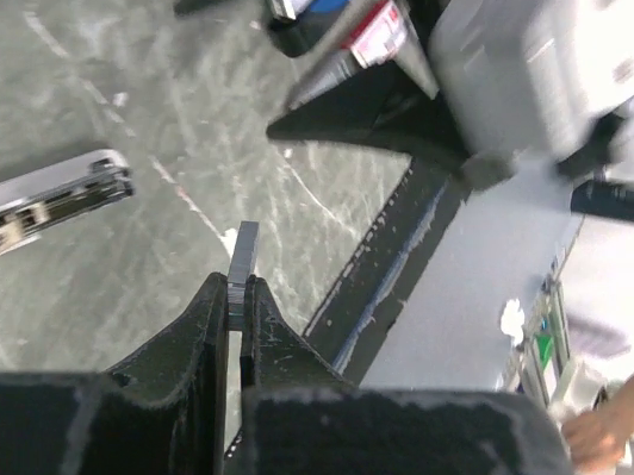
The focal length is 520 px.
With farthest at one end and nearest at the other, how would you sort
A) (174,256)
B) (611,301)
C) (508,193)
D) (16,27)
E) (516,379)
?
(611,301), (516,379), (508,193), (174,256), (16,27)

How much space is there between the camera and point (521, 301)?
0.877 metres

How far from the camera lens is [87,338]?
29.3 cm

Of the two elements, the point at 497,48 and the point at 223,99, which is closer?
the point at 497,48

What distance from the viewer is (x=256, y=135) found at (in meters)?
0.360

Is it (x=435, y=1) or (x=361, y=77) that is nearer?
(x=435, y=1)

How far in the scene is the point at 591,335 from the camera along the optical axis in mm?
2145

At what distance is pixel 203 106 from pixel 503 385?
76.9cm

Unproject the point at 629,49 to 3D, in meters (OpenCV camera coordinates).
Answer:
(0.072, -0.044, 0.126)

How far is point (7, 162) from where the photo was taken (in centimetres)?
23.8

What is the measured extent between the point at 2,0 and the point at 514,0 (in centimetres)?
22.1

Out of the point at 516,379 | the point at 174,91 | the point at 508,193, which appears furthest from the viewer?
the point at 516,379

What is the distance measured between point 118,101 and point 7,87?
0.059 metres

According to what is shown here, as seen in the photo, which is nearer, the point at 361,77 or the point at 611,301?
the point at 361,77

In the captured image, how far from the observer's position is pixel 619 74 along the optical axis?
5.02 inches

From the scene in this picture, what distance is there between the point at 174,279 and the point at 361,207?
0.204 m

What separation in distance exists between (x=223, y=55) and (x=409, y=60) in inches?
8.47

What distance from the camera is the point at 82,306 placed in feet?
0.937

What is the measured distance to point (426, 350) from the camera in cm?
63.9

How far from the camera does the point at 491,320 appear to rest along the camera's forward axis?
0.793m

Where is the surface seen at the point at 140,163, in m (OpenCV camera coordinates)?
(-0.105, -0.044, 0.294)

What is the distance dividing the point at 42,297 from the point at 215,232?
0.397ft

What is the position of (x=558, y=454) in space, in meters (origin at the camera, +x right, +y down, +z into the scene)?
(0.015, 0.014, 0.034)
